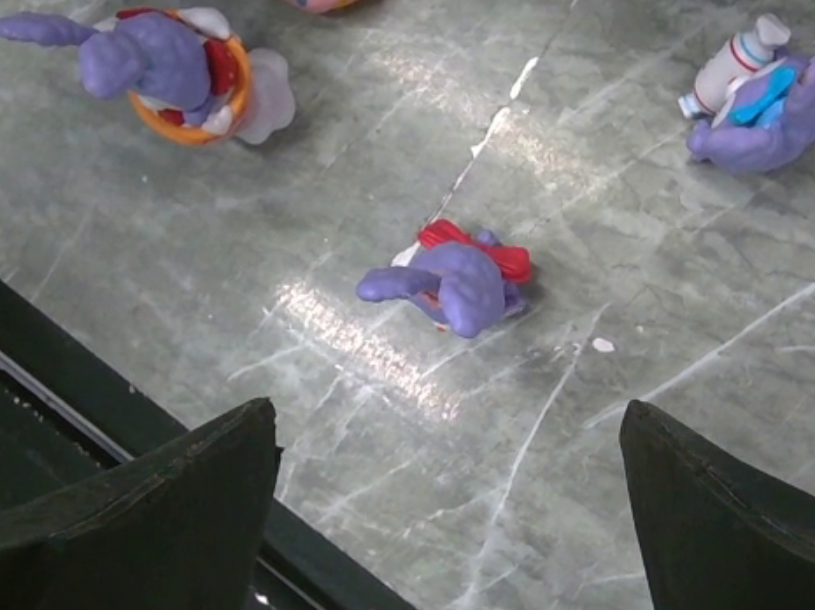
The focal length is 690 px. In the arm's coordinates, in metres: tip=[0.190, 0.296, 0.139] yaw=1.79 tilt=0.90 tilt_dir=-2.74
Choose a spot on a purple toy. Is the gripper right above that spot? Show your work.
Purple toy: at (461, 279)
Going straight down, the gripper lands at: (535, 380)
Offset right in the picture ≈ -0.010 m
Offset up in the picture ≈ 0.034 m
Picture right, in the arm's axes = (cos(yaw), sin(yaw)) = (cos(1.79), sin(1.79)) = (-0.217, 0.976)
Picture up, in the arm's axes = (-sin(yaw), cos(yaw)) = (-0.976, -0.217)
Move = offset right · picture right + offset up · picture up = -0.010 · (-0.217, 0.976) + 0.034 · (-0.976, -0.217) = (-0.031, -0.017) m
Goal = tip + move = (0.190, 0.296) + (-0.031, -0.017) = (0.159, 0.279) m
Distance to move = √((-0.031)² + (-0.017)²) = 0.035 m
Lined up (within 0.02 m)? 0.035 ≥ 0.02, so no
